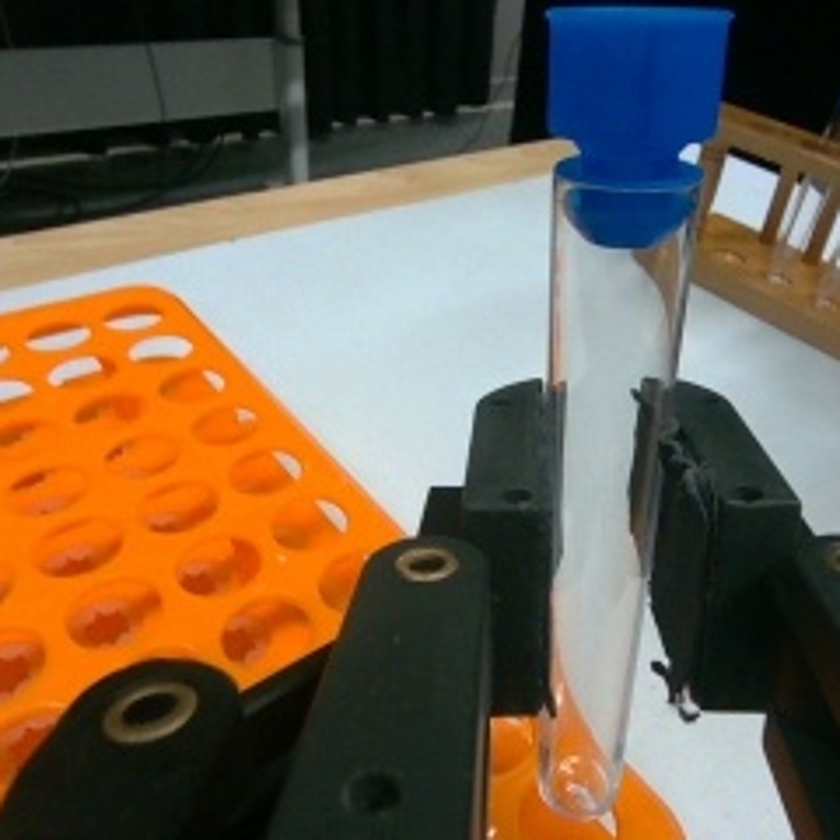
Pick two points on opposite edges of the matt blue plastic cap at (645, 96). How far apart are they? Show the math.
Actual size: about 1.4 cm
Edge pixels: (551, 96), (719, 96)
Size in pixels = 719 - 551 = 168 px
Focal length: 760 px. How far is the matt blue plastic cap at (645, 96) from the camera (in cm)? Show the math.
Distance = focal length * actual size / size in pixels = 760 * 1.4 / 168 = 6.3 cm
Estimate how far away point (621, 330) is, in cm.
7.2
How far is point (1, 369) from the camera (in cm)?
21.6
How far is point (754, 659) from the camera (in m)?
0.081
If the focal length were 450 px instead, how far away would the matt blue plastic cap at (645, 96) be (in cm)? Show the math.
Distance = focal length * actual size / size in pixels = 450 * 1.4 / 168 = 3.8 cm
